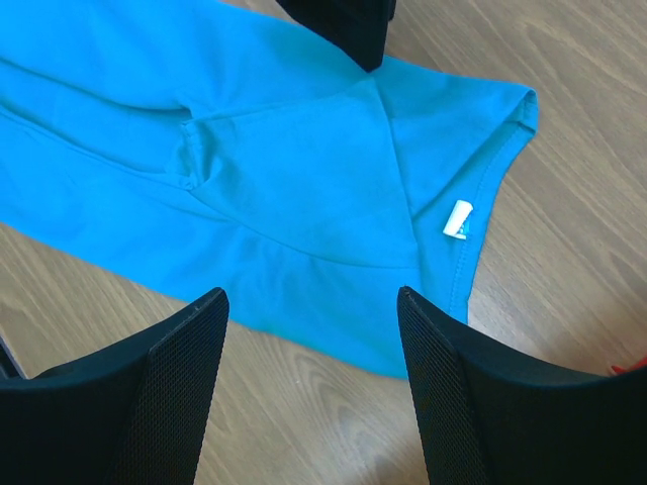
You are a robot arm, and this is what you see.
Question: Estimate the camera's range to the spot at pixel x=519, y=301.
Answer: The z-distance from the camera to the spot at pixel x=519, y=301 is 26.9 centimeters.

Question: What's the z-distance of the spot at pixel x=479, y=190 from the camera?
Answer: In this image, the depth of the spot at pixel x=479, y=190 is roughly 27.6 centimeters.

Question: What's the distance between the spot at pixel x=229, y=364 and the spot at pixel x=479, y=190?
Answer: Measured point to point, the spot at pixel x=229, y=364 and the spot at pixel x=479, y=190 are 21.8 centimeters apart.

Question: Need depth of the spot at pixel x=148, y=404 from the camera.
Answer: The range from the camera to the spot at pixel x=148, y=404 is 8.4 centimeters.

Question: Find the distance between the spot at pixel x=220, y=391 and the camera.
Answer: Judging by eye, the spot at pixel x=220, y=391 is 28.9 centimeters from the camera.

